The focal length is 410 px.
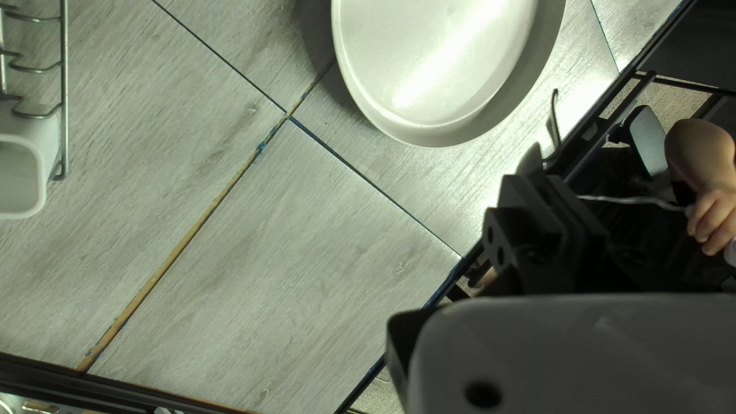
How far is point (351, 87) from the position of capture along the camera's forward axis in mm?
349

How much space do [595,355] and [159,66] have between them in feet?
1.061

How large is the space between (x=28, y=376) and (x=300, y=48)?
1.175ft

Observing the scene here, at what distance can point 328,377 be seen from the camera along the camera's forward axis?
0.525m

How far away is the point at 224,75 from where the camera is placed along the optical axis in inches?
12.66

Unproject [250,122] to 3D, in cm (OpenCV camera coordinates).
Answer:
(-9.6, -7.0, 34.6)

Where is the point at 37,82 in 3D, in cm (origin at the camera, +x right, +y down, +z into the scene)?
(-21.5, -8.2, 27.1)

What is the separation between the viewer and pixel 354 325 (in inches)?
19.92

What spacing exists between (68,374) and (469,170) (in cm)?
44.4

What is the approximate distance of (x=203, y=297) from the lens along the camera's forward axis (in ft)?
1.299

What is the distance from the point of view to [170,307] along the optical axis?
38.5 centimetres

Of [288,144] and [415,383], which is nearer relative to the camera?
[415,383]

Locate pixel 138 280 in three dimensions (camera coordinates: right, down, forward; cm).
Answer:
(-19.8, 6.4, 36.1)

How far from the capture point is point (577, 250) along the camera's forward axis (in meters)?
0.119

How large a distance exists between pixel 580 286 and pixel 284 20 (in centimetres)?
29.5

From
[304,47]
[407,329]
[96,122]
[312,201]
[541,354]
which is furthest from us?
[312,201]

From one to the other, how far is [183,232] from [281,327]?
16.2 cm

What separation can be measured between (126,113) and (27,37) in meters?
0.069

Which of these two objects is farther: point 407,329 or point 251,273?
point 251,273

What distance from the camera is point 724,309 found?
0.078m

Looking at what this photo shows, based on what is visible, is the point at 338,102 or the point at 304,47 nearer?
the point at 304,47

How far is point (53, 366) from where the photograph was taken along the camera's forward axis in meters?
0.360

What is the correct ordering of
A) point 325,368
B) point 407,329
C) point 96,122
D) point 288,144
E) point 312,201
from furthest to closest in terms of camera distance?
point 325,368
point 312,201
point 288,144
point 96,122
point 407,329
